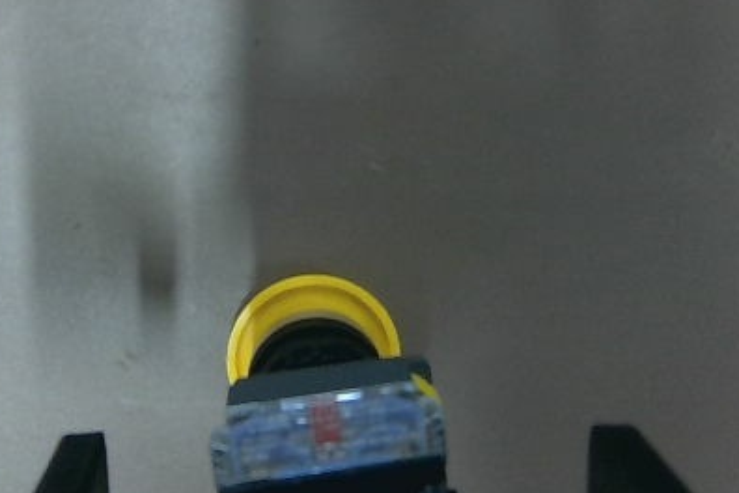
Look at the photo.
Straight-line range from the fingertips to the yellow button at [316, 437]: 3.1 centimetres.
